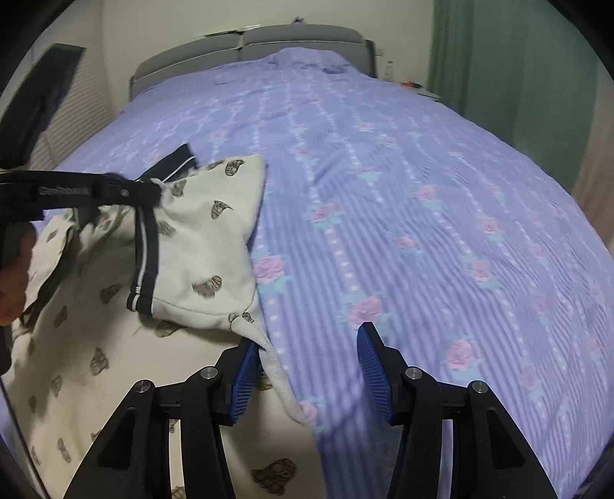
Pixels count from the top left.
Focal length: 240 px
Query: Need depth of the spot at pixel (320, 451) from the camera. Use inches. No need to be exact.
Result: Estimated at 3 in.
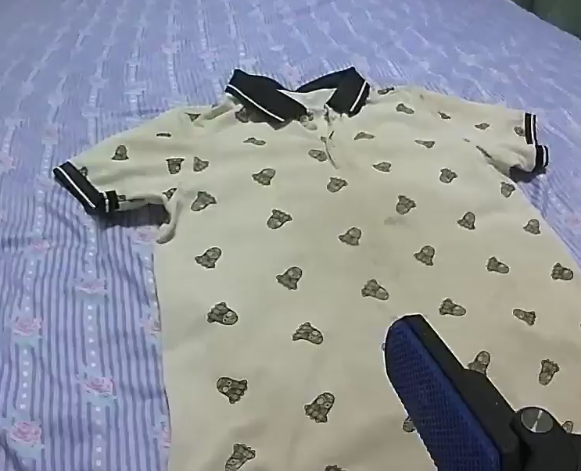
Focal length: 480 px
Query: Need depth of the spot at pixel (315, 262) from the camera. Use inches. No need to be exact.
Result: Estimated at 15 in.
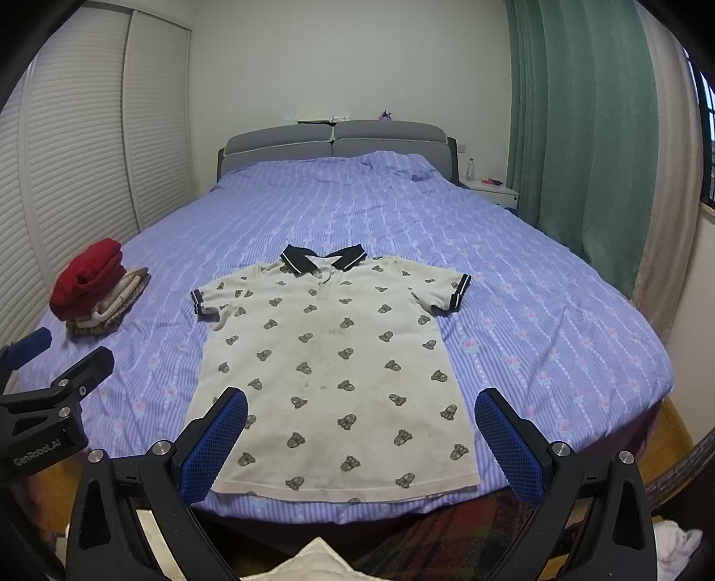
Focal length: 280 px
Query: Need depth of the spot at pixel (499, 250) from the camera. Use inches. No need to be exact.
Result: Estimated at 24 in.
